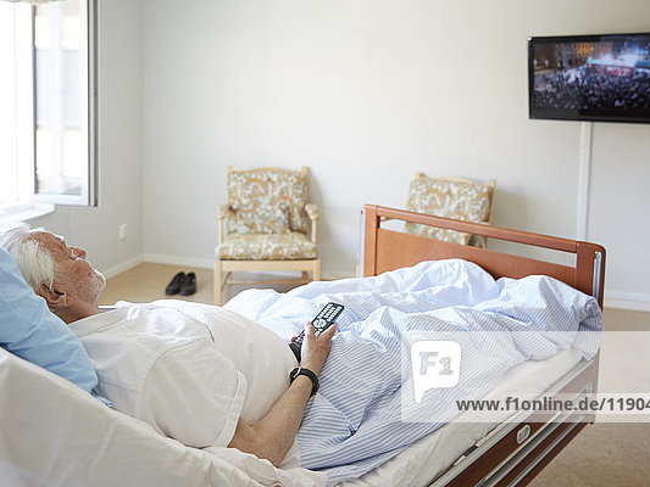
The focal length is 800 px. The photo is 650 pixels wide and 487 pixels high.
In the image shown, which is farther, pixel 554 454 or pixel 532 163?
pixel 532 163

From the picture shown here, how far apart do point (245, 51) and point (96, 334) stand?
404 cm

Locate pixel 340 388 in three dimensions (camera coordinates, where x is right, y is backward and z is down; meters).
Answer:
(0.04, -2.00, 0.36)

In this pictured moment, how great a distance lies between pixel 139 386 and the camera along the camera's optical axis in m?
1.57

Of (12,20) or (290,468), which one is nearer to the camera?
(290,468)

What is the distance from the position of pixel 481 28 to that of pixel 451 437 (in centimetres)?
358

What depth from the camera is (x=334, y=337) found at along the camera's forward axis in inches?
87.0

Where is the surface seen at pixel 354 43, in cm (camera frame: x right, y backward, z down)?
(19, -521, -131)

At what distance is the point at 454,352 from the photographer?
2239mm

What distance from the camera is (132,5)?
17.8 ft

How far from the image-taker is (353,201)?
538cm

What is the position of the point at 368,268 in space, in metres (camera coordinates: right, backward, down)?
(0.19, -3.37, 0.11)

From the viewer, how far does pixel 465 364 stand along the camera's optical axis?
7.24 feet

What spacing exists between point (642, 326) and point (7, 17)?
12.9 feet

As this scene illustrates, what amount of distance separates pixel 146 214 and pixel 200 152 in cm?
62

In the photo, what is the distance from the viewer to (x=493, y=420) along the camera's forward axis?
2065 millimetres

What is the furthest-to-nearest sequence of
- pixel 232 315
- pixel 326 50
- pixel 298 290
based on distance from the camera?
1. pixel 326 50
2. pixel 298 290
3. pixel 232 315

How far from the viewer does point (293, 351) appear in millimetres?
2143

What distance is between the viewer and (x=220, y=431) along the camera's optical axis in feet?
5.32

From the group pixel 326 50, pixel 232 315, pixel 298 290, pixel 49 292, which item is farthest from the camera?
pixel 326 50

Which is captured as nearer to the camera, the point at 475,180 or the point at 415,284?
the point at 415,284

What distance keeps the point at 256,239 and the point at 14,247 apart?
320 centimetres

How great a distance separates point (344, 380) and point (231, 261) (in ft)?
9.16
